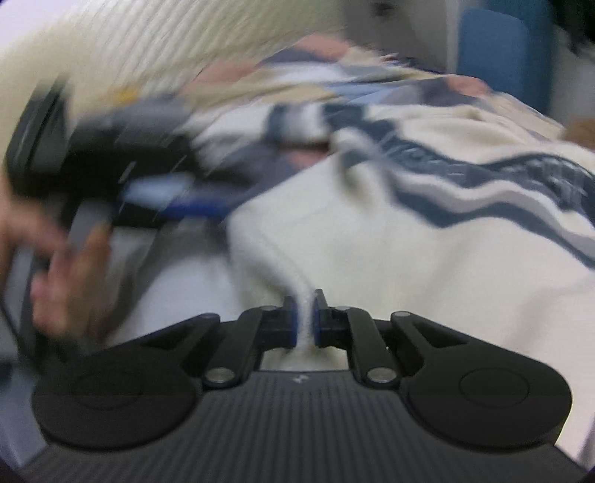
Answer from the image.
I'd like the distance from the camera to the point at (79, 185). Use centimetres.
14.4
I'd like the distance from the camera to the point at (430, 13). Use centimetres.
107.4
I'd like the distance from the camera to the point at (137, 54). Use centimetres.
66.0
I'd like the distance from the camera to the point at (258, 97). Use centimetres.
56.1
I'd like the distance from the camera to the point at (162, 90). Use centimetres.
78.0
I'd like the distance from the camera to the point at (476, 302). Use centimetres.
16.4
